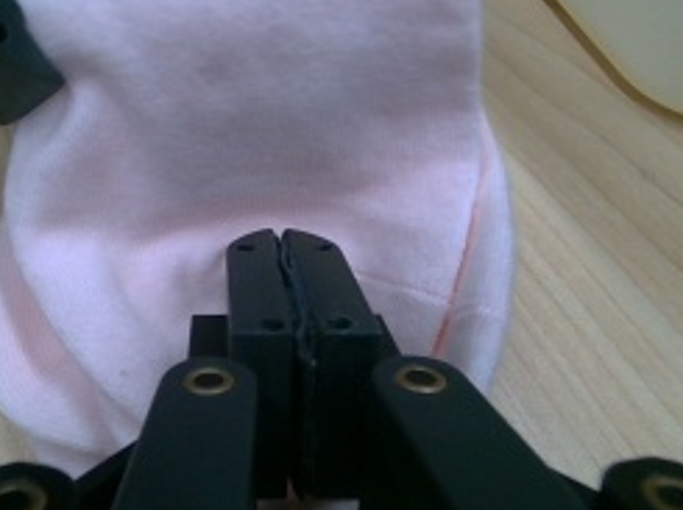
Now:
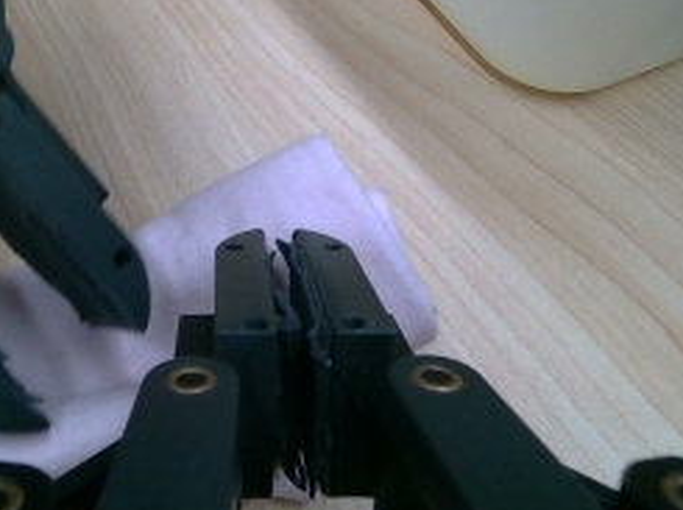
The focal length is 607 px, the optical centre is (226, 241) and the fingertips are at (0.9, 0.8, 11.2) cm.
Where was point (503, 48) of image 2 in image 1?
[640, 64]
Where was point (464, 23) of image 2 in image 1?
[600, 34]
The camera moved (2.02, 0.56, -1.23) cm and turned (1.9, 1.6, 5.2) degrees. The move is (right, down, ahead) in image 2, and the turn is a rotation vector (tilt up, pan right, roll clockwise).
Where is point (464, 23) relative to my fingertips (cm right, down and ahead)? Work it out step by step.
In image 1: (600, 34)
Lens distortion: small
Corrected for the turn = (600, 34) rotated by (-1.9, -1.6, -5.2) degrees = (554, 28)
Shift in x = 554 − 464 = 90 px
Pixels from centre = 554 − 226 = 328 px
Depth = (focal length × move right − pixels from centre × move ahead) / shift = (607 × 2.02 − 328 × (-1.23)) / 90 = (1226.14 − (-403.44)) / 90 = 1629.58 / 90 = 18.1 cm
Right of the camera = (x − centre x) × depth / focal length = (464 − 226) × 18.1 / 607 = 7.1 cm
Down from the camera = (y − centre y) × depth / focal length = (23 − 241) × 18.1 / 607 = -6.5 cm
Offset = (right, down, depth) − fingertips = (7.1, -6.5, 18.1) − (0.9, 0.8, 11.2) = (6.2, -7.3, 6.9) cm
Between the fingers? no
